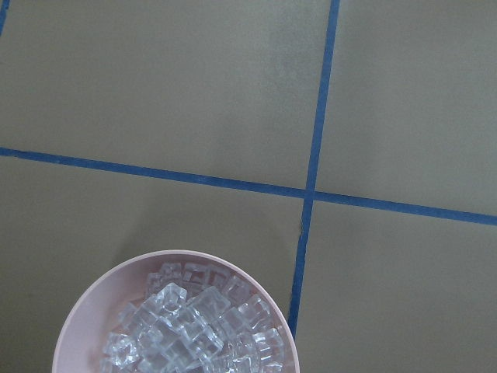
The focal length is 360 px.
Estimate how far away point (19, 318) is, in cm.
39.6
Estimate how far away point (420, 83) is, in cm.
40.3
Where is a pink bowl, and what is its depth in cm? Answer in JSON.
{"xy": [88, 322], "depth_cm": 32.1}
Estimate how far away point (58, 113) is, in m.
0.423
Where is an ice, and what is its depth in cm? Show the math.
Position in the image: (237, 289)
Endpoints: (227, 281), (246, 300)
Size in pixels = sqrt((246 - 227)^2 + (300 - 281)^2) = 27 px
Real size ≈ 2.5 cm
Depth = focal length * real size / size in pixels = 360 * 2.5 / 27 = 33.3 cm
